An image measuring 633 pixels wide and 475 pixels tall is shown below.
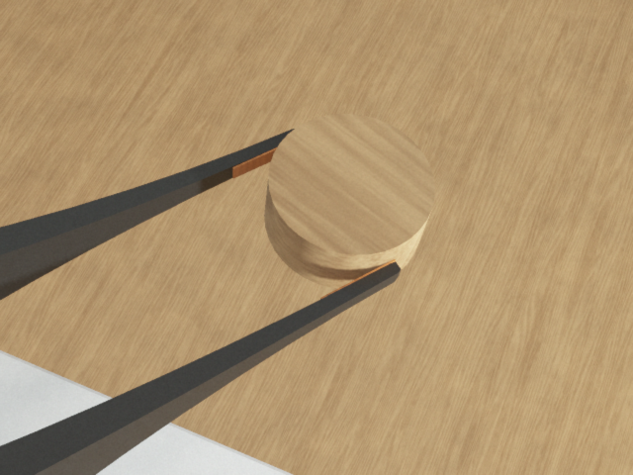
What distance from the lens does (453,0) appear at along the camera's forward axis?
5.349ft

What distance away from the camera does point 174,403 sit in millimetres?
244

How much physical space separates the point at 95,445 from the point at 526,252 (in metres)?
1.206

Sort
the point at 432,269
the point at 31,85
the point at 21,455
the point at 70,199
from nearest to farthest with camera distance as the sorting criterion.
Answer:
the point at 21,455, the point at 432,269, the point at 70,199, the point at 31,85

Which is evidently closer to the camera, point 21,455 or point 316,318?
point 21,455

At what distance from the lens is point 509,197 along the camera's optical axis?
4.702 ft

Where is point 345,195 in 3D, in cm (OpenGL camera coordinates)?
(0.8, 1.2, -27.2)

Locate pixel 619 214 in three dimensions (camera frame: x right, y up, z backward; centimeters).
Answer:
(43.6, 3.3, -140.4)

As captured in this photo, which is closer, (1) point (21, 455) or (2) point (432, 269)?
(1) point (21, 455)

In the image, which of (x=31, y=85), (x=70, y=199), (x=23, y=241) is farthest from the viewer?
(x=31, y=85)

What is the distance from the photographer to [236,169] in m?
0.284

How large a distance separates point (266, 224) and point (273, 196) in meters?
0.017

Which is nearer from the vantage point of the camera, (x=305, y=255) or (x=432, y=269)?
(x=305, y=255)

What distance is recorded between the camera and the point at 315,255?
0.268 metres

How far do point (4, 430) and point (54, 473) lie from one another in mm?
335

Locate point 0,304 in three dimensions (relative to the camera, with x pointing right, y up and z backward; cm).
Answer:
(-45.8, -9.7, -141.5)

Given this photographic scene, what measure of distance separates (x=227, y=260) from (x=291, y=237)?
115.8 centimetres

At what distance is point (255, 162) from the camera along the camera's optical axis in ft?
0.940

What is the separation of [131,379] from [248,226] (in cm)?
28.2

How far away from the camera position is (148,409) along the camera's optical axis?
23.8 centimetres

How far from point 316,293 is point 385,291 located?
0.098 m

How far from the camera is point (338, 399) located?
130.1 cm

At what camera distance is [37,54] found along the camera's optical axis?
1647 millimetres
